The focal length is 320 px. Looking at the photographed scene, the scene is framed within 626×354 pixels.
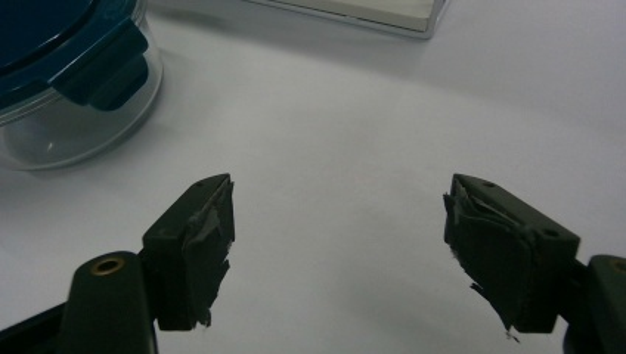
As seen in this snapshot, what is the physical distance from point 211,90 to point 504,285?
20.6 cm

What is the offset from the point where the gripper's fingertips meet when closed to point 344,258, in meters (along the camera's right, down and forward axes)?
(0.007, 0.033, 0.043)

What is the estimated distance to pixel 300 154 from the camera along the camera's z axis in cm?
18.9

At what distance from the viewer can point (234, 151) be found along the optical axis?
19.4 cm

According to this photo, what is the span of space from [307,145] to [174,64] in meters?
0.131

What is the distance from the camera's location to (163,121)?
21.3 cm

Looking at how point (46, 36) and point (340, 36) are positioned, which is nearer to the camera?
point (46, 36)

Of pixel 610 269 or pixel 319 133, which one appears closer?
pixel 610 269

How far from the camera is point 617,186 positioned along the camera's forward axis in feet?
0.527

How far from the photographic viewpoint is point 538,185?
0.165 metres

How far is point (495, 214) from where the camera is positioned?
0.077 meters

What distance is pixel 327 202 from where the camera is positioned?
0.171m

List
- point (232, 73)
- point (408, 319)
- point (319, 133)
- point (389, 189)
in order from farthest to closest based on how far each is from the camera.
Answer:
point (232, 73) → point (319, 133) → point (389, 189) → point (408, 319)

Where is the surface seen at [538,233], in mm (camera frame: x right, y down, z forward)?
(46, 12, 66)

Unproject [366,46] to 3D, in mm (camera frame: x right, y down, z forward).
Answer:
(39, -94, 231)

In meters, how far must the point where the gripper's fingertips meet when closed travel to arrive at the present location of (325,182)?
0.065

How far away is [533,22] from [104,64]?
0.274m

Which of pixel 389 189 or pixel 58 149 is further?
pixel 58 149

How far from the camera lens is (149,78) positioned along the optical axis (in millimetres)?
232

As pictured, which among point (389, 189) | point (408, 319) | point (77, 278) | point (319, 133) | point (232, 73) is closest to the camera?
point (77, 278)

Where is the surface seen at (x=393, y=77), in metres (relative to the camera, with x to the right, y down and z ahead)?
(0.054, -0.066, 0.213)

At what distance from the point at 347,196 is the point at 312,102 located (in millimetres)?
72

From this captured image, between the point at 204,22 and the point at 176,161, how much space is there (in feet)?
0.454

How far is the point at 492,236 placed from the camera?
0.077 meters

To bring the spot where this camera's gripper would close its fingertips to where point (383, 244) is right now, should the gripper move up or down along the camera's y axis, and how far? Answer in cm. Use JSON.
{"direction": "down", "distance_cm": 2.6}

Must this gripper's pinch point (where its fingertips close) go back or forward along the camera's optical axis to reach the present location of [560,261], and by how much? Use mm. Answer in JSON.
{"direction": "back", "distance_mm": 47}

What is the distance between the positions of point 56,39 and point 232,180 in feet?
0.348
